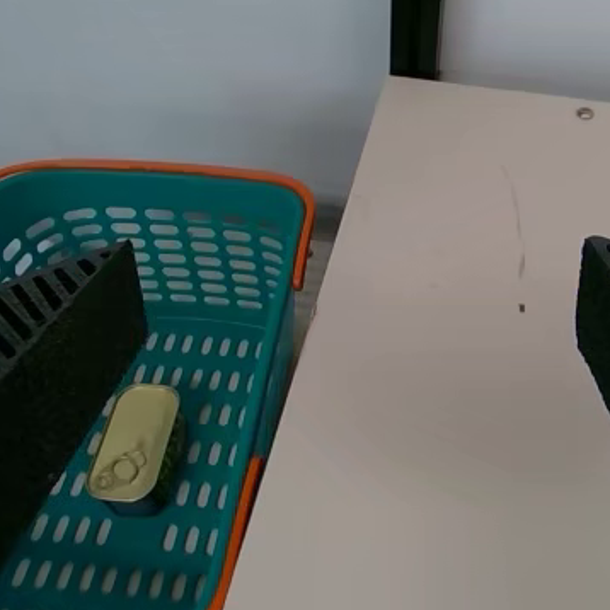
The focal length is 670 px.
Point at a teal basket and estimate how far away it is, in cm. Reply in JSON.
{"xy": [97, 588], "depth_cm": 51.6}
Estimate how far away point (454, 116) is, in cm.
53.6
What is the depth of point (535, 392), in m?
0.385
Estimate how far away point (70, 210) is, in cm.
57.5
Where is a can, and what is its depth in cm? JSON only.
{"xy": [132, 474], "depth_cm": 52.4}
